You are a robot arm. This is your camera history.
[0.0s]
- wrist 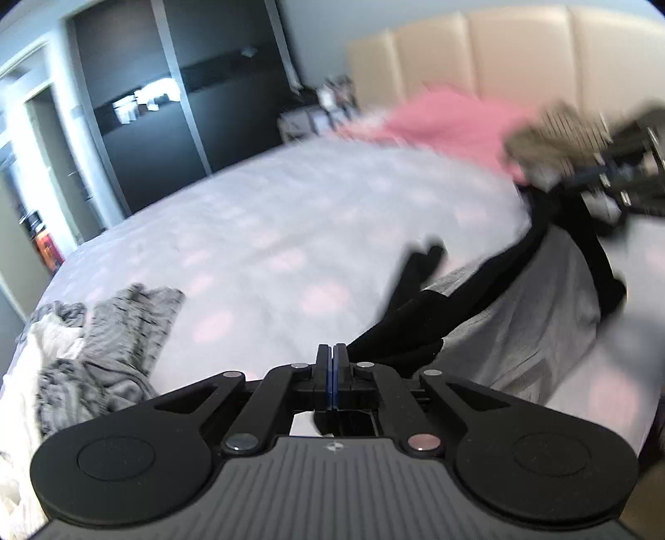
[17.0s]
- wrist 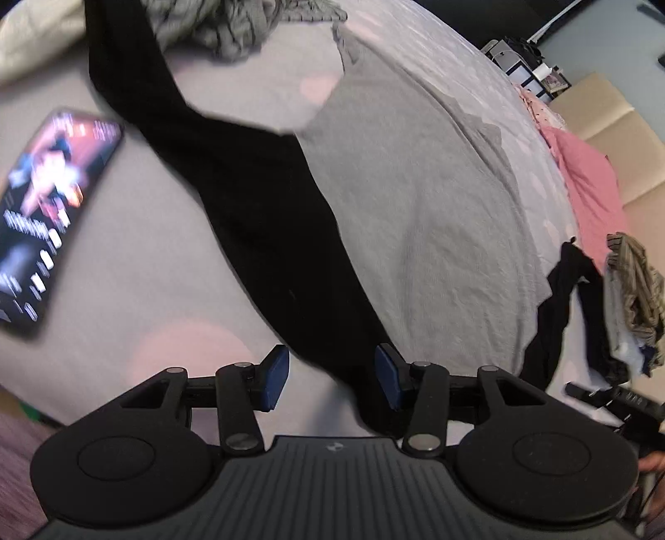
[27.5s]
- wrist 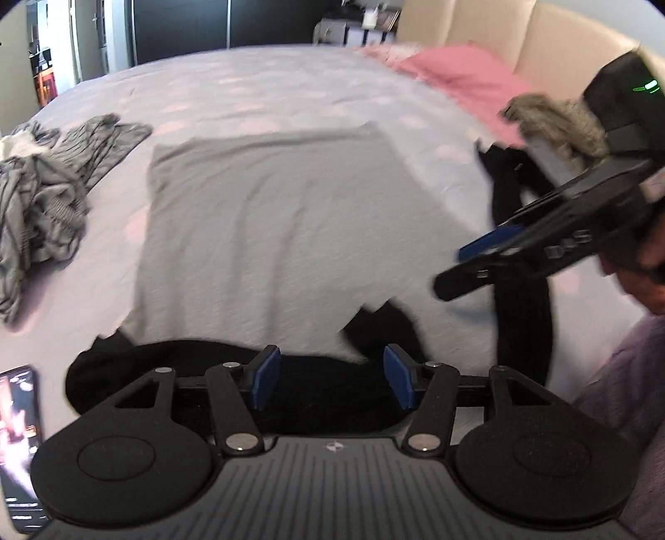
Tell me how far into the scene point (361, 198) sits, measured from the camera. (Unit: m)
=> 0.379 metres
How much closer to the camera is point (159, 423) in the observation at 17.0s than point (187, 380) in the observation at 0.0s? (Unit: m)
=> 0.299 metres
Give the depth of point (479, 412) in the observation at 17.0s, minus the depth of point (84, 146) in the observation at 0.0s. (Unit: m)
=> -1.510 metres
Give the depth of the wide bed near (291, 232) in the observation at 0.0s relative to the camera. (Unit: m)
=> 0.660 metres
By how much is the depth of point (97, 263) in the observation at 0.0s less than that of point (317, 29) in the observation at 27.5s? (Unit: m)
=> 0.895 metres
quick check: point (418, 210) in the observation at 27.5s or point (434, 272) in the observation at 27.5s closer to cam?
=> point (434, 272) in the observation at 27.5s
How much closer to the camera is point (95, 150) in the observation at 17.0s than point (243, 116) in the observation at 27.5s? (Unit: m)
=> 0.382 metres
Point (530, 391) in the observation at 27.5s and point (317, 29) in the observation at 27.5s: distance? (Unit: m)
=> 2.571 metres
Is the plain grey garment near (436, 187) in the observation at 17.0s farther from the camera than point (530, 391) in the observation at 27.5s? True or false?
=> true
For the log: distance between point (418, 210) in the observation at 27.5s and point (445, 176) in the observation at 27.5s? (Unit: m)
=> 0.138 metres
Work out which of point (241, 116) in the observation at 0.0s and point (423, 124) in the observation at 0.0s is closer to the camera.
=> point (423, 124) in the observation at 0.0s
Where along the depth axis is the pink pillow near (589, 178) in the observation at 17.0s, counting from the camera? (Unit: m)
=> 0.777 metres
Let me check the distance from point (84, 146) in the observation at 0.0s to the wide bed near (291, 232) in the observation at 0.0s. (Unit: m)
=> 2.168 metres
